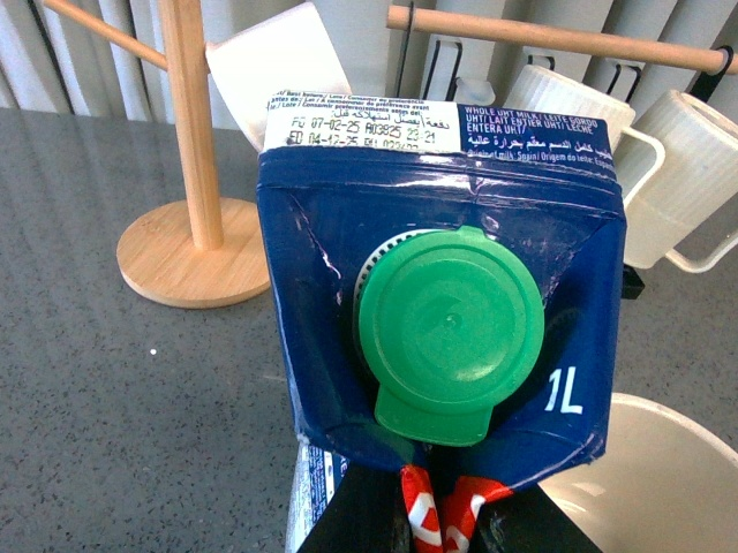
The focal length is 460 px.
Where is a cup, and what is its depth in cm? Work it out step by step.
Location: (670, 204)
Edge pixels: (676, 91), (676, 264)
Size in the image = 264 - 91 = 173 px
Physical size ~ 12.0 cm
Distance from the camera = focal length * physical size / size in the image = 460 * 12.0 / 173 = 31.9 cm
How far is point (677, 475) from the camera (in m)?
0.189
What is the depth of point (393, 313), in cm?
7.0
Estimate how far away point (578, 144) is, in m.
0.084
